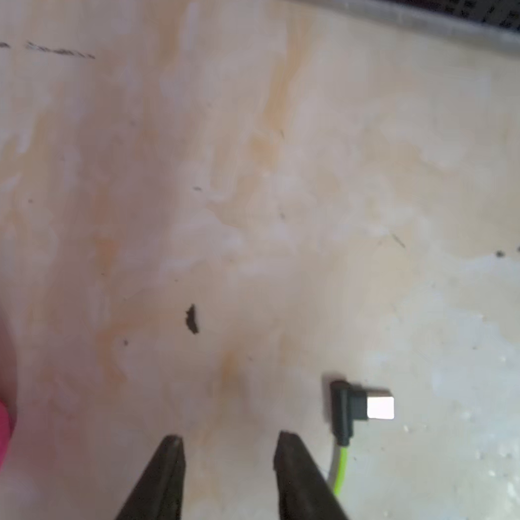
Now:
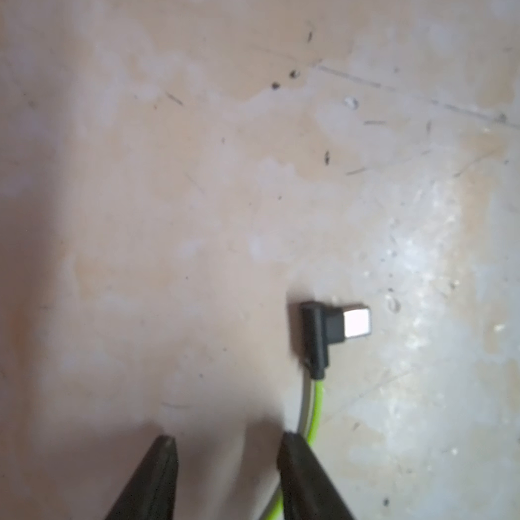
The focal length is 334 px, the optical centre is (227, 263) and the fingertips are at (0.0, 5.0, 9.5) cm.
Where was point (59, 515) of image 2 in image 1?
[216, 500]
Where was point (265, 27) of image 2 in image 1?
[505, 202]
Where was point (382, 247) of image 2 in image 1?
out of view
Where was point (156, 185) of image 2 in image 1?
[362, 302]
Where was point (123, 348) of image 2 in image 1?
[297, 410]
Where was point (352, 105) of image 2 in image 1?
out of view
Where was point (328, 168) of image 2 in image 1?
out of view
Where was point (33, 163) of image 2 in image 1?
[271, 257]
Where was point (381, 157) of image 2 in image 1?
out of view
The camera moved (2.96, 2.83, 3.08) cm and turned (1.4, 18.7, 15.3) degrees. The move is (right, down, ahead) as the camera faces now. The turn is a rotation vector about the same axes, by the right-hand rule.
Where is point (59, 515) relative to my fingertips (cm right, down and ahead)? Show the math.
Match in image 1: (216, 500)
Lens distortion: small
Without the rotation = (216, 500) rotated by (-1.4, -18.7, -15.3) degrees = (172, 530)
Disparity in x = 172 − 59 = 113 px
Pixels from centre = 172 − 227 = -55 px
Depth = (focal length × move right − pixels from centre × move ahead) / disparity = (334 × 2.96 − (-55) × 3.08) / 113 = (988.64 − (-169.4)) / 113 = 1158.04 / 113 = 10.2 cm
Right of the camera ≈ -5.1 cm
Down from the camera ≈ 7.2 cm
Offset = (right, down, depth) − fingertips = (-5.1, 7.2, 10.2) − (0.0, 5.0, 9.5) = (-5.1, 2.2, 0.7) cm
Between the fingers? no
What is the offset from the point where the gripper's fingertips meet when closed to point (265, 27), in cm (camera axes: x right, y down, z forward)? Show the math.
Match in image 1: (505, 202)
Lens distortion: small
Without the rotation = (505, 202) rotated by (-1.4, -18.7, -15.3) degrees = (337, 174)
Disparity in y = 174 − 27 = 147 px
Pixels from centre = 174 − 263 = -89 px
Depth = (focal length × move down − pixels from centre × move ahead) / disparity = (334 × 2.83 − (-89) × 3.08) / 147 = (945.22 − (-274.12)) / 147 = 1219.34 / 147 = 8.3 cm
Right of the camera ≈ 1.0 cm
Down from the camera ≈ -5.5 cm
Offset = (right, down, depth) − fingertips = (1.0, -5.5, 8.3) − (0.0, 5.0, 9.5) = (1.0, -10.5, -1.2) cm
Between the fingers? no
